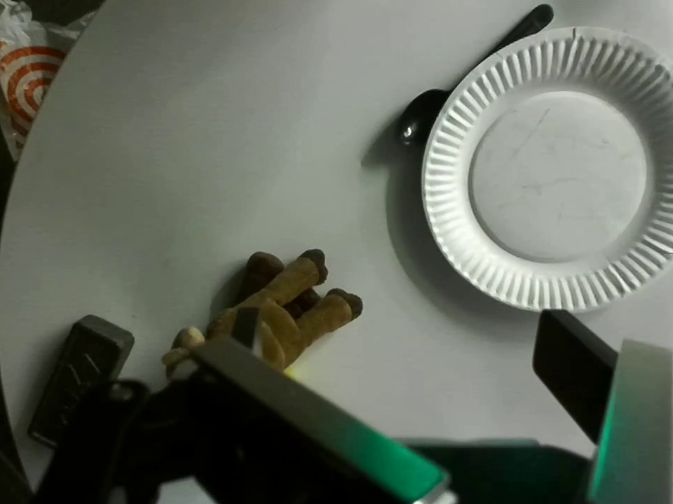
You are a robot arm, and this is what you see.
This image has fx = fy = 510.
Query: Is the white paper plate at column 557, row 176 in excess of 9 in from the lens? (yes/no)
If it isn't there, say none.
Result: yes
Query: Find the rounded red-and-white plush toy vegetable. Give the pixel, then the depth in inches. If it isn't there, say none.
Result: none
